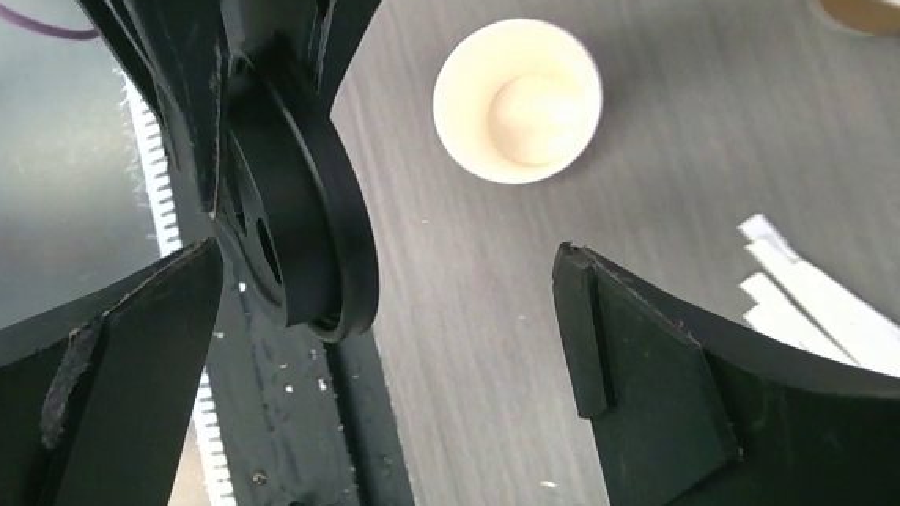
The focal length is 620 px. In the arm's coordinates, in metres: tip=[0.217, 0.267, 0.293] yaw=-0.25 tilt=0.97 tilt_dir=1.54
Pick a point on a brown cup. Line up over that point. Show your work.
Brown cup: pixel (856, 10)
Going straight down, the gripper lands at: (387, 260)
Gap right in the picture ≈ 0.181 m
Gap up in the picture ≈ 0.123 m
Picture right, in the arm's axes = (cos(yaw), sin(yaw)) = (cos(-0.25), sin(-0.25)) = (0.969, -0.247)
Picture up, in the arm's axes = (-sin(yaw), cos(yaw)) = (0.247, 0.969)
Move = gap right * picture right + gap up * picture up = 0.181 * (0.969, -0.247) + 0.123 * (0.247, 0.969) = (0.206, 0.074) m
Target = tip + move = (0.217, 0.267) + (0.206, 0.074) = (0.423, 0.341) m
Distance to move = sqrt(0.206^2 + 0.074^2) = 0.219 m
Lined up before moving (within 0.02 m)? 0.219 >= 0.02, so no
